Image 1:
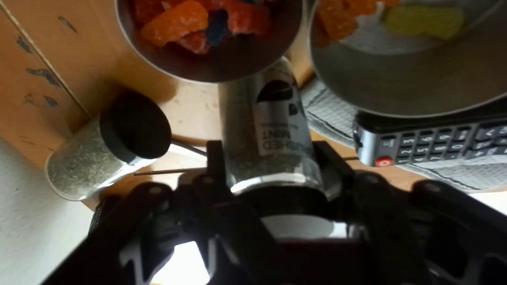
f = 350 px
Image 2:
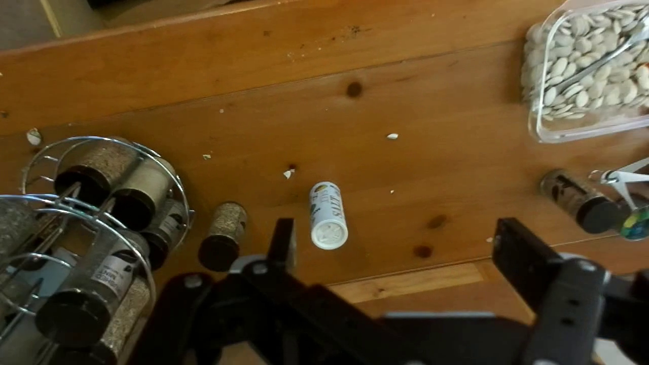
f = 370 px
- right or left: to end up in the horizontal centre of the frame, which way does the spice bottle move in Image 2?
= right
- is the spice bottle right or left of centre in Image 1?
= left
